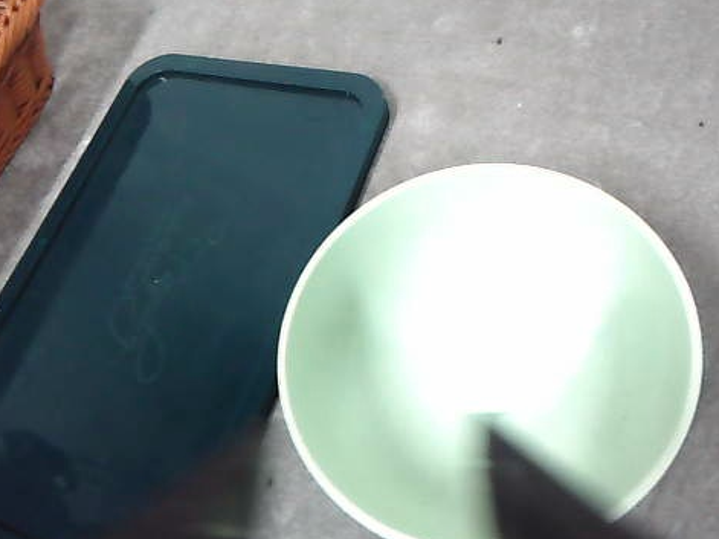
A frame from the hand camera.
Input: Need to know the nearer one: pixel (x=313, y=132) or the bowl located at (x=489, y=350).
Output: the bowl located at (x=489, y=350)
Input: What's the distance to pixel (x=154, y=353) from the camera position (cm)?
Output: 31.7 centimetres
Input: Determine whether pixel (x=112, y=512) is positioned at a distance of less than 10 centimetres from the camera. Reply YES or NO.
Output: NO
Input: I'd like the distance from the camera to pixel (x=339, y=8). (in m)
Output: 0.394 metres
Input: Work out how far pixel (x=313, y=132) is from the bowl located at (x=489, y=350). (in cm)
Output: 14.6 centimetres
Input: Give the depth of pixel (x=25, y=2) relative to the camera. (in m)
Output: 0.377 metres
